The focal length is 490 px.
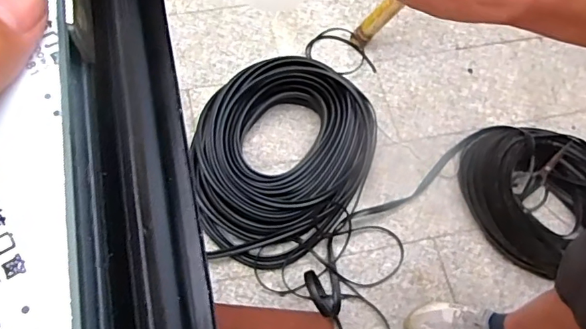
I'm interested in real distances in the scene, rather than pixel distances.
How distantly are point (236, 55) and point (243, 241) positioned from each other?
25.07 inches

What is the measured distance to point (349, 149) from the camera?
4.548 feet

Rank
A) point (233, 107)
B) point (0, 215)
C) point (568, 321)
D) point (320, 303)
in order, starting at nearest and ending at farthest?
1. point (0, 215)
2. point (568, 321)
3. point (320, 303)
4. point (233, 107)

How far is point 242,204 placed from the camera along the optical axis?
4.231ft

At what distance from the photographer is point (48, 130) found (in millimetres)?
131

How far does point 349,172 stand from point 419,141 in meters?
0.257

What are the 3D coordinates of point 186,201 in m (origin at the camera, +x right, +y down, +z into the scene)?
(-0.043, 0.015, 0.199)

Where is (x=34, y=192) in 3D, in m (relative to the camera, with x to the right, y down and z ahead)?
(-0.065, 0.007, 0.124)

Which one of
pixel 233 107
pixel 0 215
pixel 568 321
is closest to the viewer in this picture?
pixel 0 215

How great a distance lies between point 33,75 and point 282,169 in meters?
1.293

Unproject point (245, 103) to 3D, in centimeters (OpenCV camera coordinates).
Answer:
(-13.5, -17.3, 139.9)

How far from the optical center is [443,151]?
1455mm

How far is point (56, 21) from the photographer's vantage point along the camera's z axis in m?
0.145

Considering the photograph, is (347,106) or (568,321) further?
(347,106)

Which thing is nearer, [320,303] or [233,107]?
[320,303]

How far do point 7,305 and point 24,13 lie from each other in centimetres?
7.6

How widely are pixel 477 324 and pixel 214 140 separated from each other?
803 mm

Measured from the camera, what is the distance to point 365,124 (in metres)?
1.423

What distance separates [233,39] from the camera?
164.2cm

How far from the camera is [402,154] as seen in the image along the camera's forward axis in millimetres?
1455

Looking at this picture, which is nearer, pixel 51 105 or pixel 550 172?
pixel 51 105

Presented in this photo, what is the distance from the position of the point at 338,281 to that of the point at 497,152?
1.832ft

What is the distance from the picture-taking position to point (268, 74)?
4.564 feet
